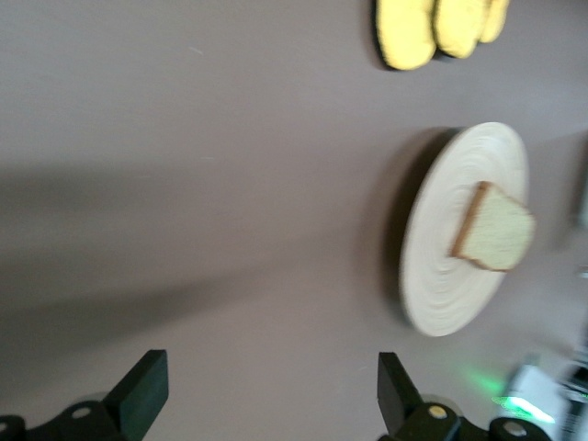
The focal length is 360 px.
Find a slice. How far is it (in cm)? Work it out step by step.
Location: (497, 231)
Edges: (482, 268), (510, 198)
Apparent span = √((510 − 482)² + (268 − 198)²) = 75 px
Real span ≈ 10.9 cm
Depth = focal length × real span / apparent span = 360 × 10.9 / 75 = 52.3 cm
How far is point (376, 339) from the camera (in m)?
0.47
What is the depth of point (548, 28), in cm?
57.5
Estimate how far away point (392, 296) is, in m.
0.48
